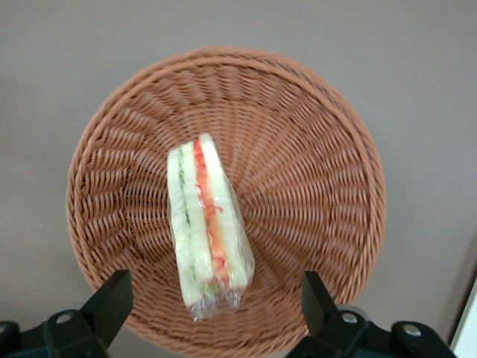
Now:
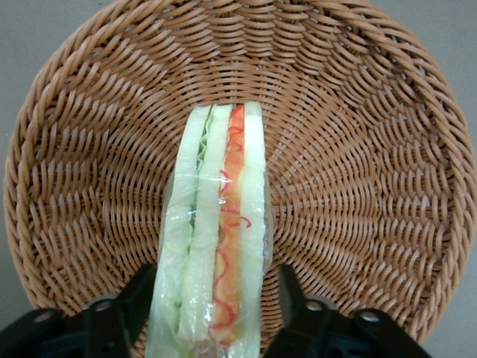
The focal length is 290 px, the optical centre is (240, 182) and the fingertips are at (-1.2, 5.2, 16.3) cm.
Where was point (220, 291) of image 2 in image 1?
[214, 252]
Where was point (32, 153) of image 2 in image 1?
[80, 192]
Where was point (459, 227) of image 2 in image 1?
[374, 208]
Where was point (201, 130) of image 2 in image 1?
[177, 164]
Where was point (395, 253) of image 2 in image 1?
[341, 231]
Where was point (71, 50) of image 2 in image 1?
[95, 125]
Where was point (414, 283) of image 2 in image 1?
[352, 251]
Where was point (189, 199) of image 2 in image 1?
[182, 208]
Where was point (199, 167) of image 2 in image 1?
[183, 188]
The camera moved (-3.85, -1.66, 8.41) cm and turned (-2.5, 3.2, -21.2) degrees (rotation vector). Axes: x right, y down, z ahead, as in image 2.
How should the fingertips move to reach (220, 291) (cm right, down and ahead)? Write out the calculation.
Match in image 1: (214, 252)
Lens distortion: small
Without the rotation = (214, 252) rotated by (2.5, -3.2, 21.2) degrees = (177, 223)
Disparity in y = 223 − 291 = -68 px
Pixels from centre = 223 − 182 = 41 px
Depth = (focal length × move down − pixels from centre × move ahead) ÷ disparity = (290 × (-1.66) − 41 × 8.41) ÷ (-68) = (-481.4 − 344.81) ÷ (-68) = -826.21 ÷ (-68) = 12.2 cm
Right of the camera = (x − centre x) × depth ÷ focal length = (220 − 240) × 12.2 ÷ 290 = -0.8 cm
Down from the camera = (y − centre y) × depth ÷ focal length = (291 − 182) × 12.2 ÷ 290 = 4.6 cm
From the fingertips = (right, down, depth) − fingertips = (-0.8, 4.6, 12.2) − (-1.2, 5.2, 16.3) = (0.4, -0.6, -4.1) cm
If I closed now, would that point be between the fingertips? maybe
